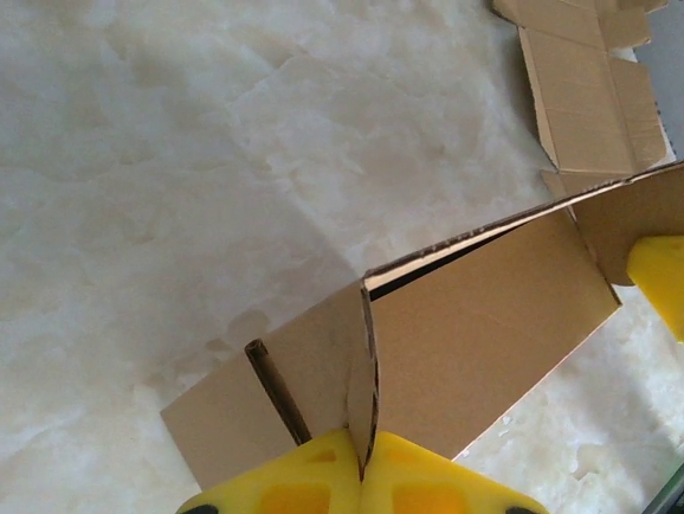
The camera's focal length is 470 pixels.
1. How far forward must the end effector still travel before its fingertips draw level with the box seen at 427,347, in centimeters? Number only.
5.0
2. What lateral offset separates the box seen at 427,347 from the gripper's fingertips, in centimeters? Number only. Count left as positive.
-2.0
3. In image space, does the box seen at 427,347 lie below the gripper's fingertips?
no
